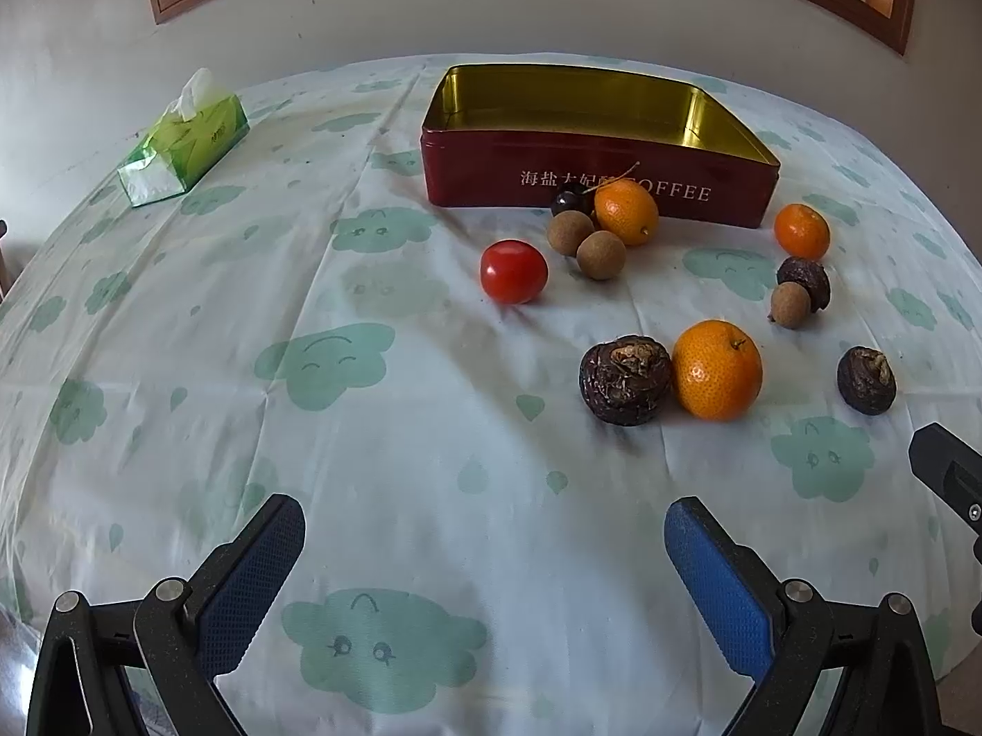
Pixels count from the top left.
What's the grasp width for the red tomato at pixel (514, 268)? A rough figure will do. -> 3 cm
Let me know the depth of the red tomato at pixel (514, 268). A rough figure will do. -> 18 cm
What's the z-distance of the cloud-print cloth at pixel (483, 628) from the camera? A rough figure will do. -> 12 cm
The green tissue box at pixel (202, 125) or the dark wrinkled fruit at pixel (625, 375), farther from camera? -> the green tissue box
